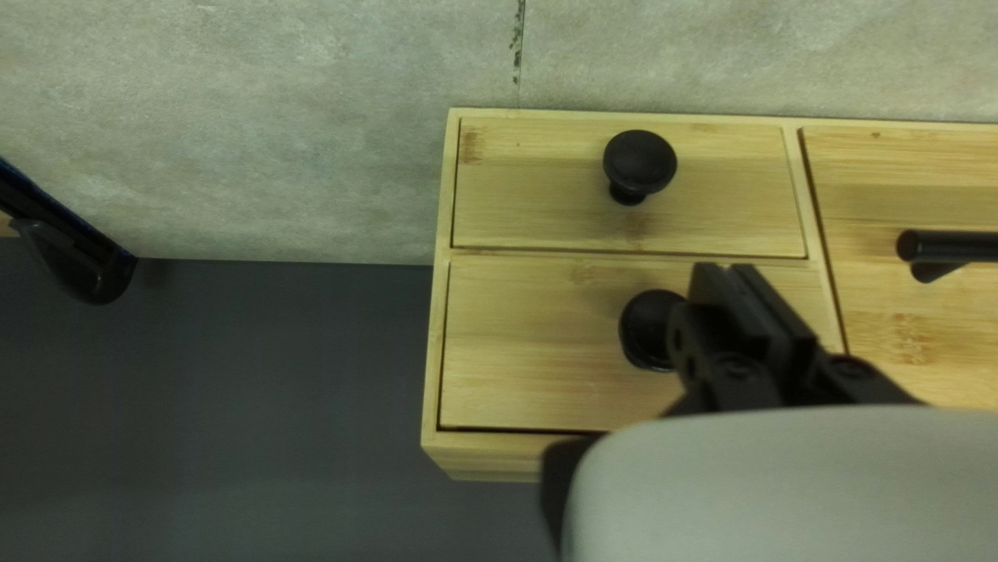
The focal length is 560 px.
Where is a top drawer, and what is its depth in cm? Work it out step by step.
Position in the image: (532, 195)
Edge pixels: (456, 178), (793, 189)
Span in the image = sqrt((793 - 456)^2 + (189 - 178)^2) = 337 px
Real span: about 15.2 cm
Distance from the camera = focal length * real span / span in the image = 560 * 15.2 / 337 = 25.3 cm
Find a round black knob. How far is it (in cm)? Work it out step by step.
Position in the image: (639, 155)
Edge pixels: (606, 174), (675, 155)
Span in the image = sqrt((675 - 606)^2 + (174 - 155)^2) = 72 px
Real span: about 3.1 cm
Distance from the camera = focal length * real span / span in the image = 560 * 3.1 / 72 = 24.1 cm
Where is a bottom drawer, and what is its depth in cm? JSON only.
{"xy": [538, 373], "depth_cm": 21.5}
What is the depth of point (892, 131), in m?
0.265
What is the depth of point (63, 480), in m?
0.429
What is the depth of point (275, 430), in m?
0.446
